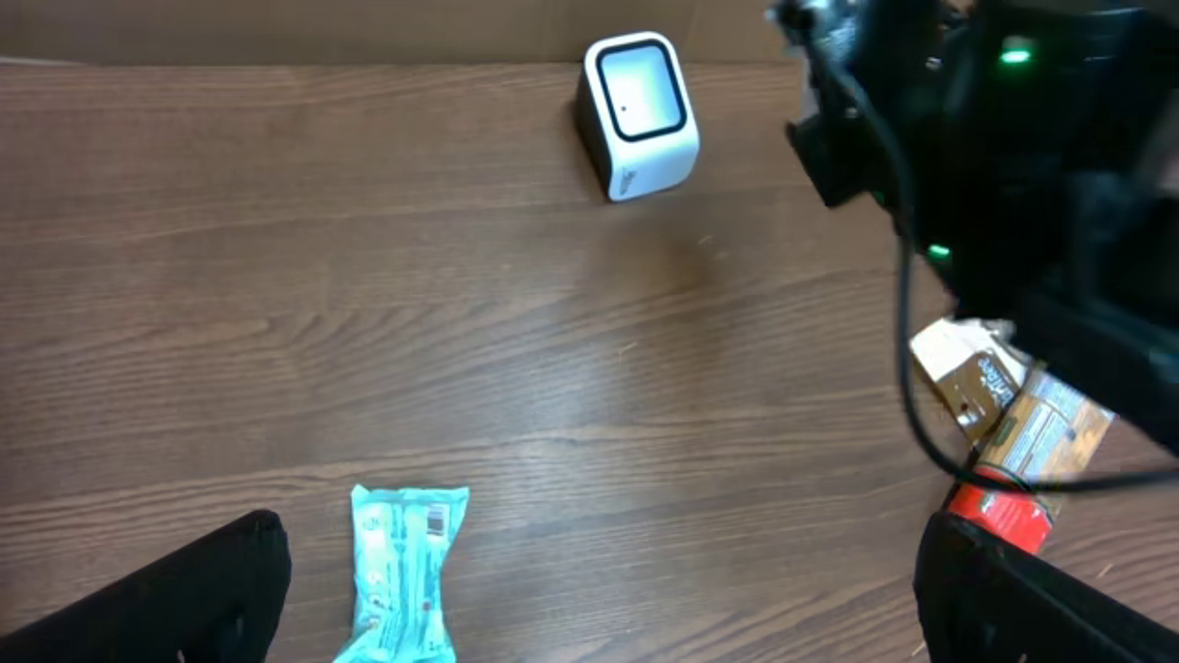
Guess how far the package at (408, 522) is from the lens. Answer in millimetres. 439 millimetres
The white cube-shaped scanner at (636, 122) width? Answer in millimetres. 104 millimetres
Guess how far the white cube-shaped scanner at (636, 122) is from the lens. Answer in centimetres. 52.8 centimetres
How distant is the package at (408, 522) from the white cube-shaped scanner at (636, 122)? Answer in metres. 0.380 metres
